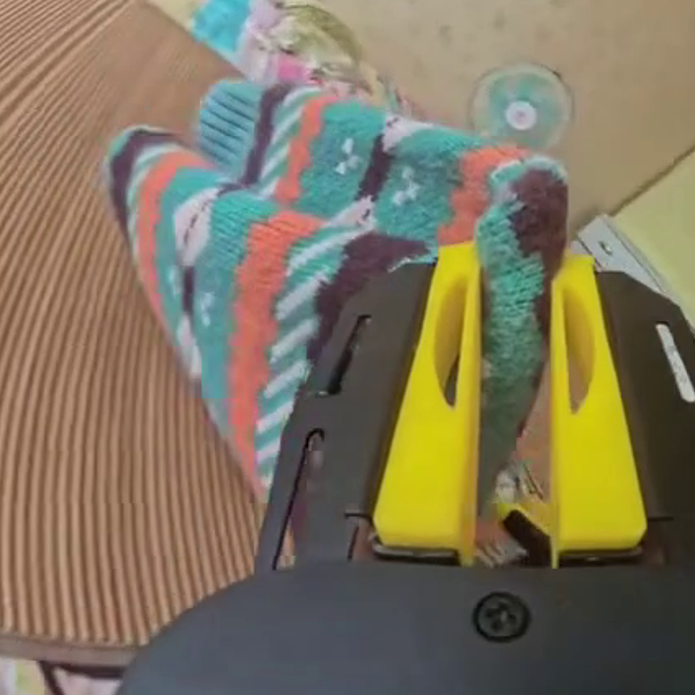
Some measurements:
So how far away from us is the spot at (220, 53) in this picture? The spot at (220, 53) sits about 938 millimetres away.
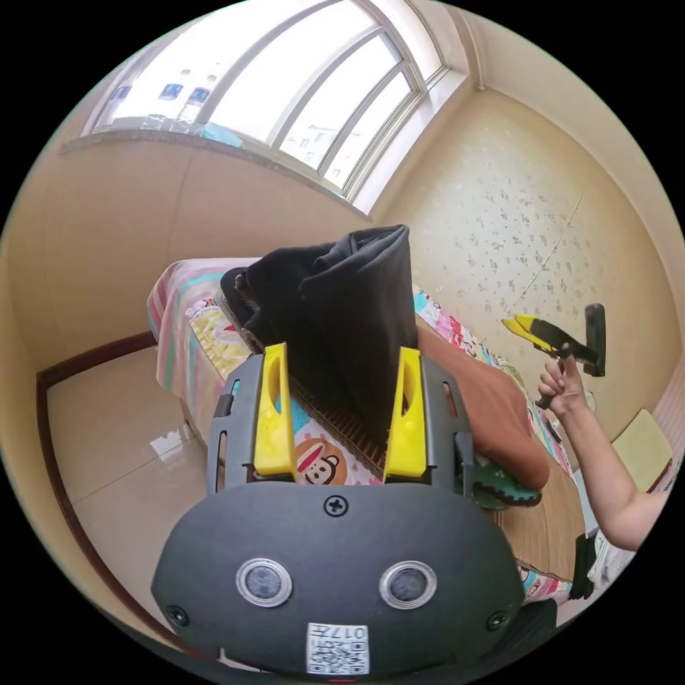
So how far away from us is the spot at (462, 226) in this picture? The spot at (462, 226) sits about 1711 millimetres away.
